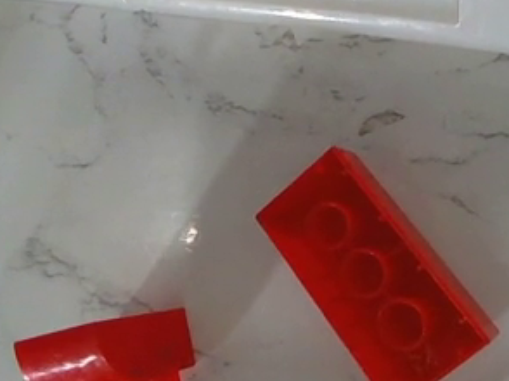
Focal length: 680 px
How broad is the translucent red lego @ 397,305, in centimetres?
3 cm

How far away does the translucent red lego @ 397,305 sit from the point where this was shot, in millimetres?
179 mm

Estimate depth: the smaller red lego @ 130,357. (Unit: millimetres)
197 mm

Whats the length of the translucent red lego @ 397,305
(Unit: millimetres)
63 mm

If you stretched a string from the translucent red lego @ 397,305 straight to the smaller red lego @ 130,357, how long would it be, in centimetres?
8 cm

